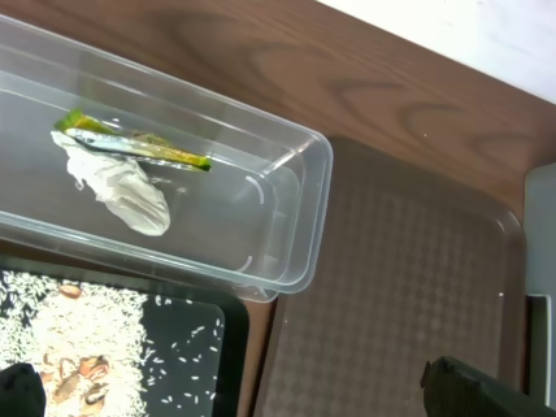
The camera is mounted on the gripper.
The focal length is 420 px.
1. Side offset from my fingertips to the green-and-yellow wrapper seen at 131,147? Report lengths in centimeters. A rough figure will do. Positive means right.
-8
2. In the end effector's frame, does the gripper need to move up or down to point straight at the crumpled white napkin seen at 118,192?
down
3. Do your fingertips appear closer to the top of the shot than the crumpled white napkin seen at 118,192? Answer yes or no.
No.
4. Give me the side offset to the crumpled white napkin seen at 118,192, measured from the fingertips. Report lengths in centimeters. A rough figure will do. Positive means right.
-9
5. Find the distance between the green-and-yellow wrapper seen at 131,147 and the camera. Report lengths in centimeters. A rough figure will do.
36
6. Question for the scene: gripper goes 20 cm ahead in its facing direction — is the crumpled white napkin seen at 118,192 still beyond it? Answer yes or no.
Yes.
